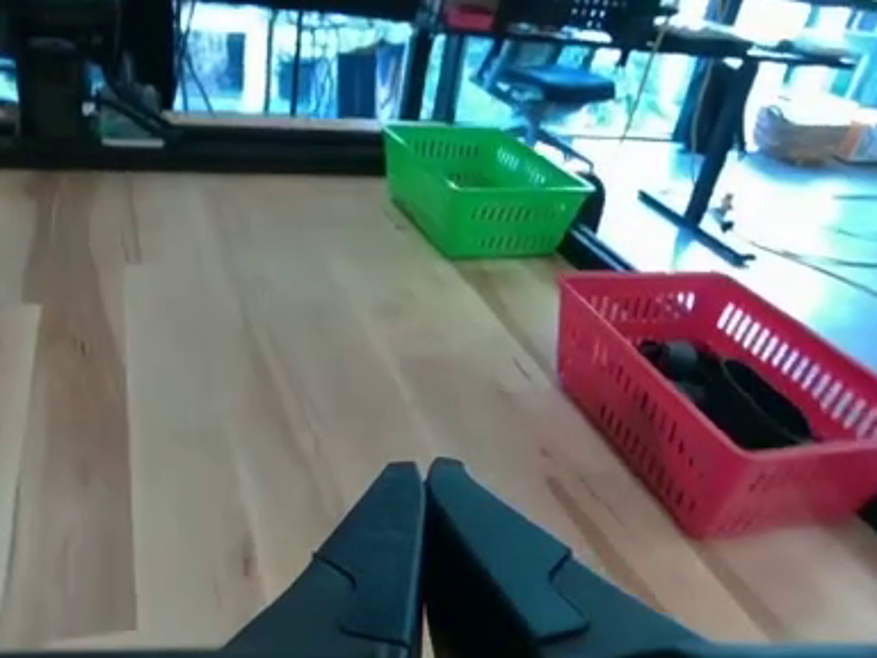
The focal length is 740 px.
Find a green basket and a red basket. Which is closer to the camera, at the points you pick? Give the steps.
Green basket: pixel (485, 193), depth ≈ 49.4 cm
Red basket: pixel (734, 490), depth ≈ 28.6 cm
Compare the depths: 28.6 < 49.4
Answer: red basket
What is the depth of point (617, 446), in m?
0.357
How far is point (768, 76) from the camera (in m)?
4.312
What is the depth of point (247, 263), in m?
0.486
